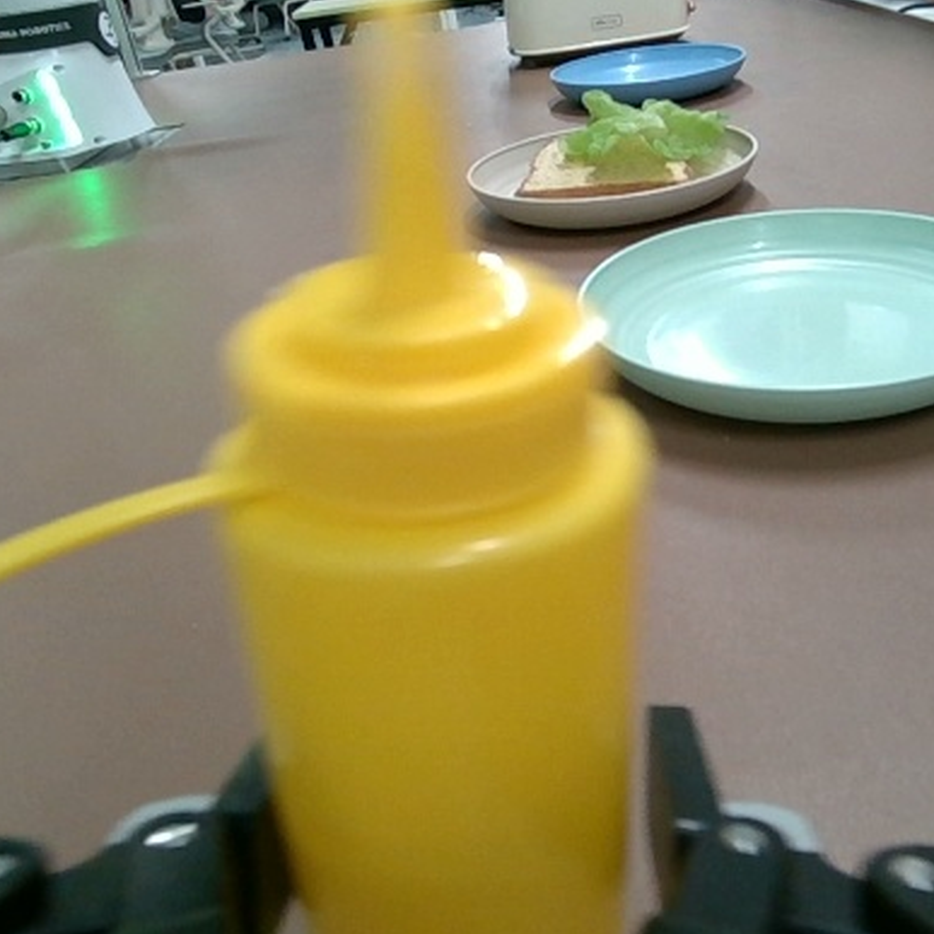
Input: What vertical offset, in the gripper frame, lies between the yellow squeeze bottle located at (433, 541) and the gripper's approach axis in metres? Count up as positive.
Output: 0.057
Input: Sideways adjustment for the yellow squeeze bottle located at (433, 541) in metres? Count right as positive.
Output: -0.001
